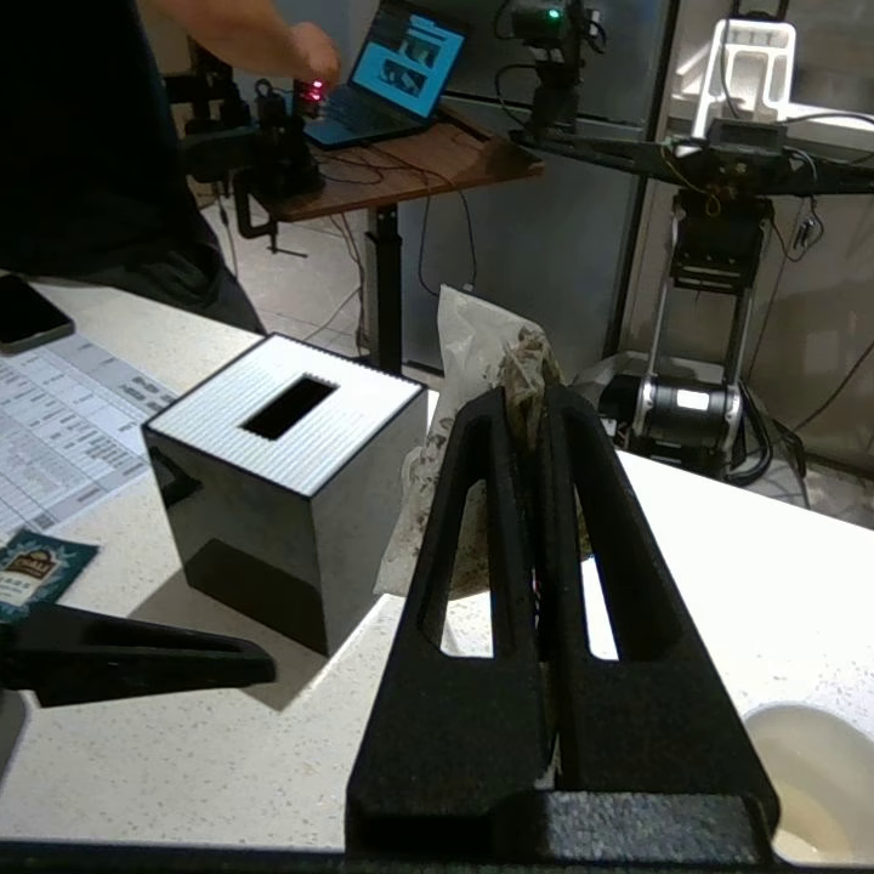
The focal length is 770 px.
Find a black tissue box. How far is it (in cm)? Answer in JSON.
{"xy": [283, 486], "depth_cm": 44.9}
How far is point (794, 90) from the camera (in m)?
1.736
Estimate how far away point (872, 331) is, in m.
1.561
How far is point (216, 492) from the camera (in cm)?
48.6
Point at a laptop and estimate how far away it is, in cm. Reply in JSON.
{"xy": [407, 55], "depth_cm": 156.1}
